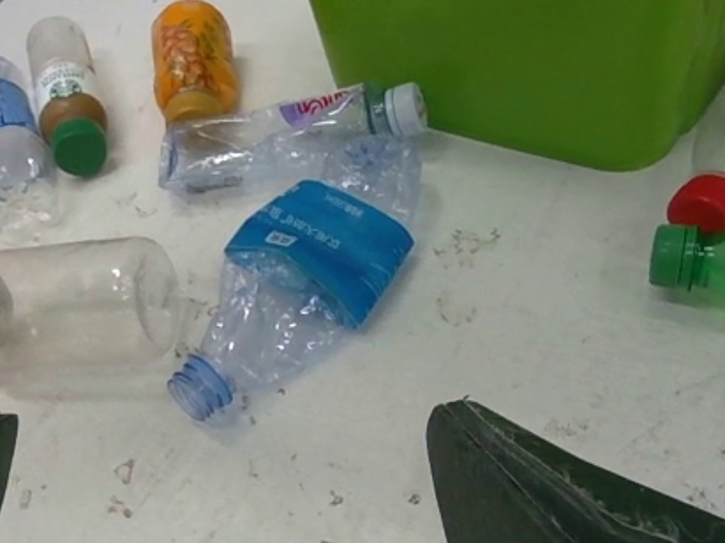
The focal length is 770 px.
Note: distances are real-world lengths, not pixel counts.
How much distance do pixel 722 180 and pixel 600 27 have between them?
9.4 centimetres

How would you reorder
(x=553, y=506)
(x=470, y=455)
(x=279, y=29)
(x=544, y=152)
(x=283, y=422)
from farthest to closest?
(x=279, y=29), (x=544, y=152), (x=283, y=422), (x=470, y=455), (x=553, y=506)

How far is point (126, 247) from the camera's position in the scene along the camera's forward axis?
0.424 m

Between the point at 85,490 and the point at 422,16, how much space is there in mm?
327

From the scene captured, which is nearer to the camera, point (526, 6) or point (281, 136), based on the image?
point (526, 6)

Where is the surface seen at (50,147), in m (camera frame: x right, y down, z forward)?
(-0.233, -0.094, 0.551)

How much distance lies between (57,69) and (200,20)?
0.391 feet

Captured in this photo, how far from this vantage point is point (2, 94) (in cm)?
56.7

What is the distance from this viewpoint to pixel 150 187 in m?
0.542

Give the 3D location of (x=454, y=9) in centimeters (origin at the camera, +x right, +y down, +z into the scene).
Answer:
(4.8, -14.3, 44.3)

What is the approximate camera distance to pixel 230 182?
0.522 metres

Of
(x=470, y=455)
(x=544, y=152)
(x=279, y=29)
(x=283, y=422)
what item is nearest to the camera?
(x=470, y=455)

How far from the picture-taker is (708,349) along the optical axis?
391 millimetres

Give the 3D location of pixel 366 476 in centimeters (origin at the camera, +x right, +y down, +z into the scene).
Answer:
(0.1, 10.0, 37.3)

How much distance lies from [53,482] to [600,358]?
0.292 metres

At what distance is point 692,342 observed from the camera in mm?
394

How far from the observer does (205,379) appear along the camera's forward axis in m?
0.385

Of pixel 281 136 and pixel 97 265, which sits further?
pixel 281 136

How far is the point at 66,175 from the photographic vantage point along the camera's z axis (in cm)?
57.0

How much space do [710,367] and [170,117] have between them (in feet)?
1.185

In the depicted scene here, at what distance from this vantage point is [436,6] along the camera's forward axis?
0.446m

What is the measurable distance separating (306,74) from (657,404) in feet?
1.153

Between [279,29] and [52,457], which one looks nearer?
[52,457]
